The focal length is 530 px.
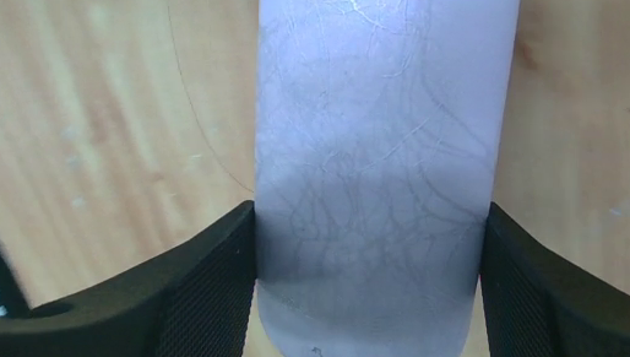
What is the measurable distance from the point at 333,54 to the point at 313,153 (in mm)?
23

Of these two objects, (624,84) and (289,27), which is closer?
(289,27)

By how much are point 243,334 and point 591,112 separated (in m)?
0.124

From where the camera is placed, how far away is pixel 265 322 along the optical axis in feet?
0.477

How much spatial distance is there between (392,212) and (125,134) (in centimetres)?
11.3

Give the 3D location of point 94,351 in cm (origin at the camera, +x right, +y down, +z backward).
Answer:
(-2.6, 2.1, -7.0)

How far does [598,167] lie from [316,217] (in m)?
0.103

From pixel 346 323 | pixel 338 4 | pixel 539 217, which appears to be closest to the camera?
pixel 338 4

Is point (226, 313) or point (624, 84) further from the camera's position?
point (624, 84)

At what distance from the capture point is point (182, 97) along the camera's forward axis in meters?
0.184

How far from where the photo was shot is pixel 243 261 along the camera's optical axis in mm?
131

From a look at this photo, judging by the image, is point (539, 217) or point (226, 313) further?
point (539, 217)

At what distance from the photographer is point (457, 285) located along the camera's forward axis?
0.428 ft

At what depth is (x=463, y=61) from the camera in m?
0.112

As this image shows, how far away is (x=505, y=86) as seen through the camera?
0.118m

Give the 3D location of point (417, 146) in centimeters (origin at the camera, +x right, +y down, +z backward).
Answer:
(2.3, -0.7, -11.7)

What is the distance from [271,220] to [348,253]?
0.021 metres

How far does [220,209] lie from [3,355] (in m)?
0.146

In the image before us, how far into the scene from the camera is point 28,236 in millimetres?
223

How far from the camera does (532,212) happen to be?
7.00 inches

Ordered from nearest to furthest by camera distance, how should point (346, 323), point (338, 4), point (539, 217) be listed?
1. point (338, 4)
2. point (346, 323)
3. point (539, 217)

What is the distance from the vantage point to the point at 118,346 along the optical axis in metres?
0.076

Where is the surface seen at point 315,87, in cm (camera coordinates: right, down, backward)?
(0.0, -2.0, -11.9)
